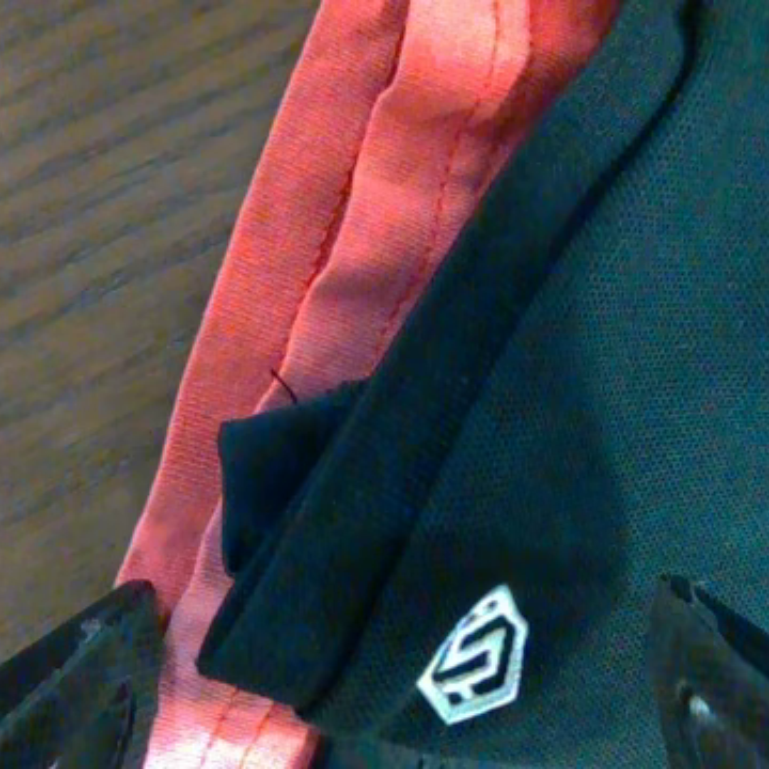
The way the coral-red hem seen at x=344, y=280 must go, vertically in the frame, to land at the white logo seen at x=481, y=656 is down.
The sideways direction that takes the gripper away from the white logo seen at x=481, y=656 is left.
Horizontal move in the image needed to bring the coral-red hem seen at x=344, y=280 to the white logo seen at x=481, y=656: right.
